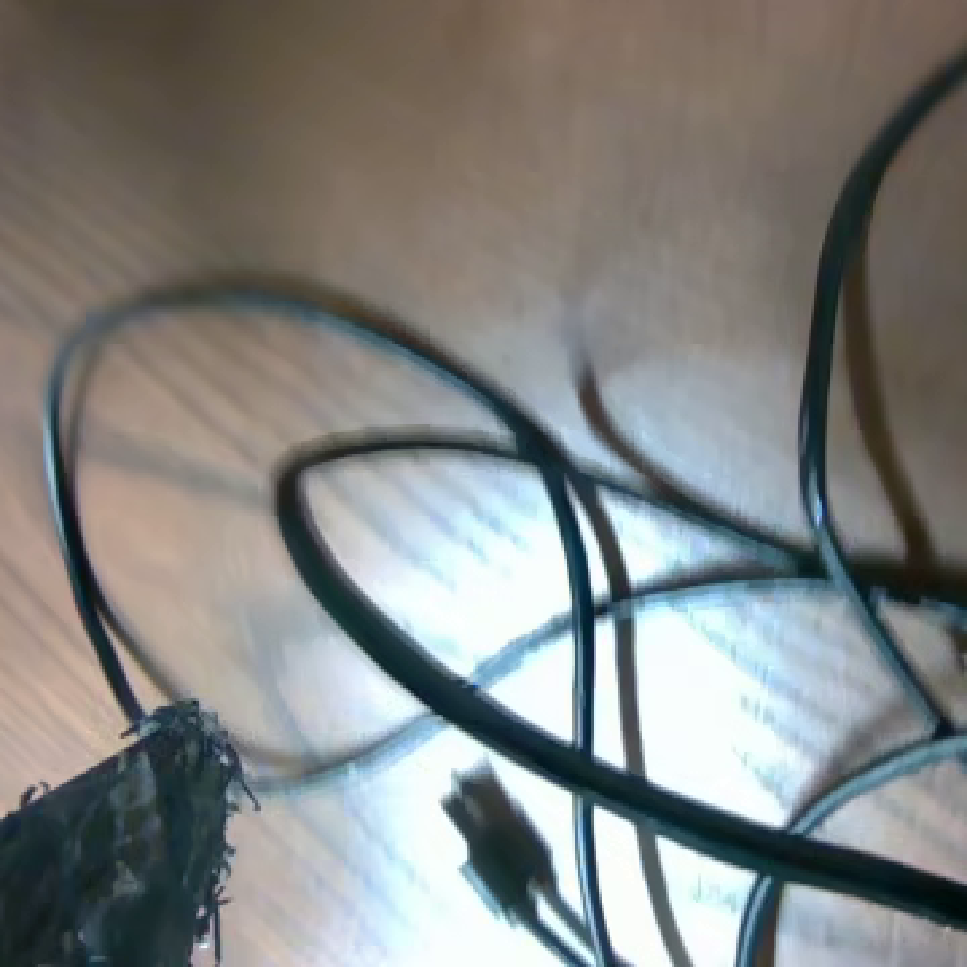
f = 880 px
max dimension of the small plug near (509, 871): 3.6 cm
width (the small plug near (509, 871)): 1.9 cm
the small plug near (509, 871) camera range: 21.3 cm
